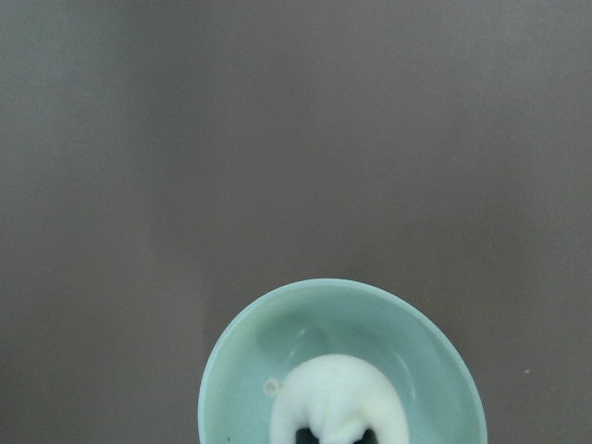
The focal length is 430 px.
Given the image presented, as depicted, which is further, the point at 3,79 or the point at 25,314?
the point at 3,79

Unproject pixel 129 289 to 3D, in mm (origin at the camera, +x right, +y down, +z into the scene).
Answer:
(-113, 47, 290)

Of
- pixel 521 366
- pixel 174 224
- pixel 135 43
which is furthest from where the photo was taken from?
pixel 135 43

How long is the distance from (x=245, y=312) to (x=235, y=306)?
62 millimetres

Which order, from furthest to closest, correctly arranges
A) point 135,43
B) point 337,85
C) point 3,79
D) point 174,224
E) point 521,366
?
1. point 3,79
2. point 135,43
3. point 174,224
4. point 337,85
5. point 521,366

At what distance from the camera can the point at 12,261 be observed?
31.9 centimetres

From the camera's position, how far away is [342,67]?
26.7cm

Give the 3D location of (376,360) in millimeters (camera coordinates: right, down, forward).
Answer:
(44, 77, 235)

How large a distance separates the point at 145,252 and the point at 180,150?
0.074 metres

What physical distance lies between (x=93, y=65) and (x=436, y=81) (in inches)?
9.57

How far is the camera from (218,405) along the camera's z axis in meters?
0.221

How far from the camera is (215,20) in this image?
0.962 ft

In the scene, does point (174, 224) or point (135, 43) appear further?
point (135, 43)

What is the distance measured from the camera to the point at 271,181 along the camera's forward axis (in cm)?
27.2

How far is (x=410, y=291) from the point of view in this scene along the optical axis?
0.244 metres

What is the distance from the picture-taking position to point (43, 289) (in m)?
0.309

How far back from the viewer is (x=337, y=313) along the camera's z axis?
23.7 centimetres

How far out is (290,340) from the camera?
24.6 centimetres

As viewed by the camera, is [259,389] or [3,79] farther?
[3,79]

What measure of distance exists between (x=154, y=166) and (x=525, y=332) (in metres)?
0.250

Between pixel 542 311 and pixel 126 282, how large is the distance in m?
0.255

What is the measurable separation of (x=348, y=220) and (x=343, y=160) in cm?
3.7

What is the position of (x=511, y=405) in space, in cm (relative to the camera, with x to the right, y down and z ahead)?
(11.3, 9.8, 22.6)
